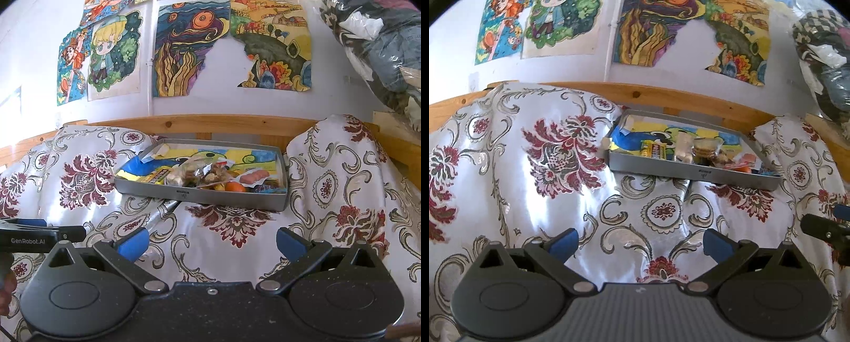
Give the 3D distance separating the yellow wrapped bar at x=655, y=151 and pixel x=526, y=189. About 24.8 cm apart.
Give the 3D distance separating pixel x=778, y=223 and pixel x=656, y=42. About 56.9 cm apart.
Give the 3D distance separating pixel x=647, y=119 and the tray at x=692, y=176. About 25.5 cm apart.
Give the 3D distance separating pixel x=625, y=249 and pixel x=771, y=126. About 50.2 cm apart.
Distance of the yellow wrapped bar at x=655, y=151 from the lens? Maybe 38.1 cm.
does the camera sit more than 60 cm from pixel x=590, y=182
(yes/no) no
From this vantage point, how far off is the tray at x=692, y=176? About 33.7 cm from the camera.
Guess how far pixel x=778, y=223 is from the lens. Pixel x=778, y=223 sits about 28.3 cm away.
